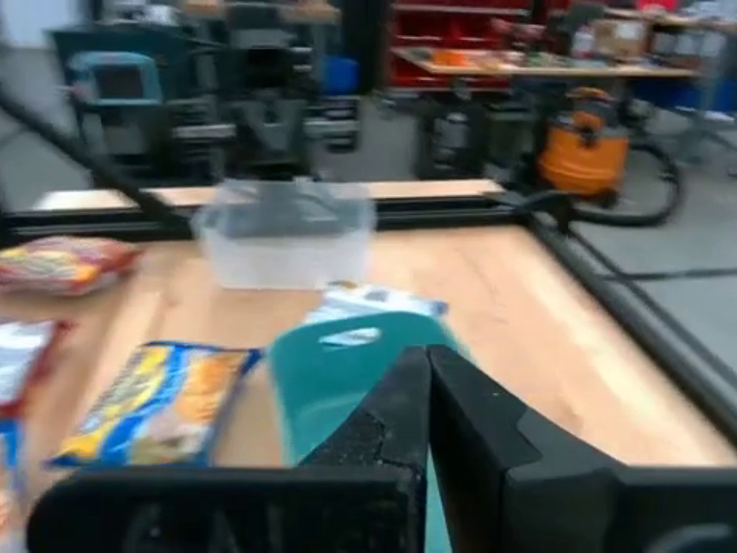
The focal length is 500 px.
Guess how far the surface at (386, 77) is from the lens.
4.35 m.
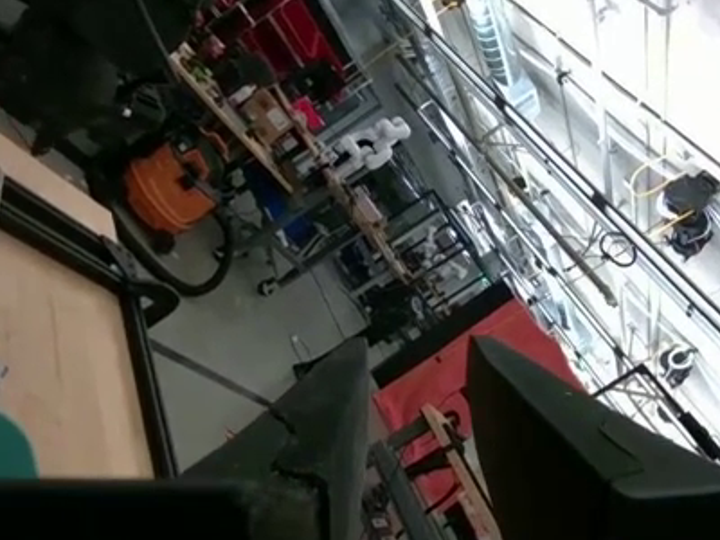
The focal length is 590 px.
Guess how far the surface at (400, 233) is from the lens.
5.06 m.
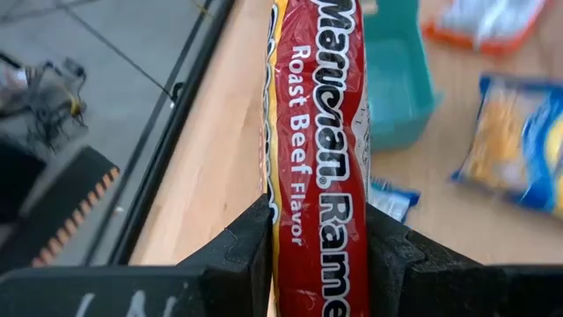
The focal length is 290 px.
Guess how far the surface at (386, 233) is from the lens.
0.07 m.
